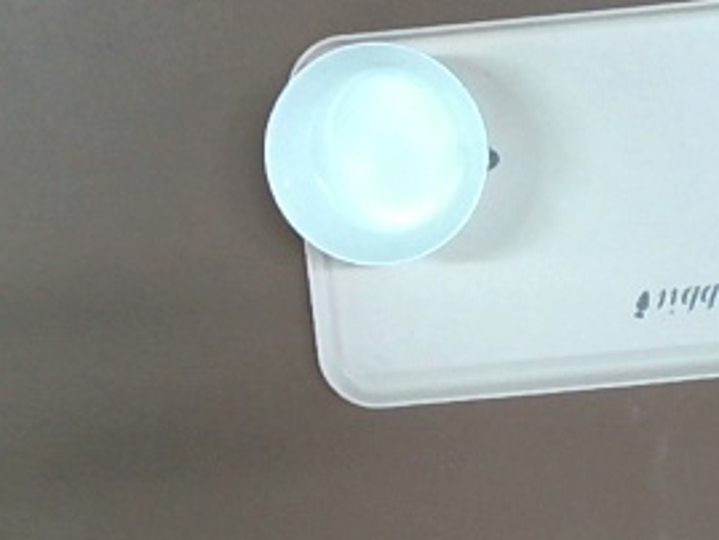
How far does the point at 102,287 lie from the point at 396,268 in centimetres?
17.6

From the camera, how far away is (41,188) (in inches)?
25.04

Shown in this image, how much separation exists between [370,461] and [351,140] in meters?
0.196

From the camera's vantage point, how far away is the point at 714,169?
578mm

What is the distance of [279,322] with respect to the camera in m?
0.631

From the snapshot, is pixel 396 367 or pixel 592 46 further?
pixel 396 367

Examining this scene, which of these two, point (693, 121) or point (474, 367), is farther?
point (474, 367)

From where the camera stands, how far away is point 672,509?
0.620 m

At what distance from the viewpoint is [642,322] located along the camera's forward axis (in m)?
0.600

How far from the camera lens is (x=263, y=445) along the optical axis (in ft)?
2.121

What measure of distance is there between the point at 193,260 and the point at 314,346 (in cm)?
8.7

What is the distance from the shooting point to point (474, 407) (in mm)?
625

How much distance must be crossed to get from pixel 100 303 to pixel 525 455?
270 mm

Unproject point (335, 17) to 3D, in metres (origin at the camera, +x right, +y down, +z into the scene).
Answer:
(-0.013, -0.146, 0.594)

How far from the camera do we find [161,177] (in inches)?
24.61

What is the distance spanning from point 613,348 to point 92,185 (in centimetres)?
32.2

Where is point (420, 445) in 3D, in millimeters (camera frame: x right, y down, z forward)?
(39, 104, 634)

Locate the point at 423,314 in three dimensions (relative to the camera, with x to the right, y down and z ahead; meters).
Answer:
(0.039, 0.025, 0.618)

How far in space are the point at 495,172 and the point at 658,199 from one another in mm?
96

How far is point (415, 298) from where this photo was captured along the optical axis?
617 millimetres
